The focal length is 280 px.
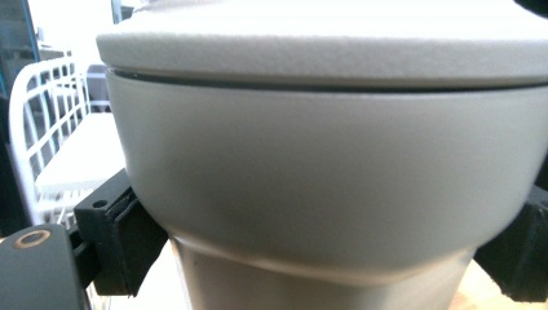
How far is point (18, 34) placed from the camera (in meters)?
1.308

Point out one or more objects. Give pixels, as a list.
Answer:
- tub (323, 168)
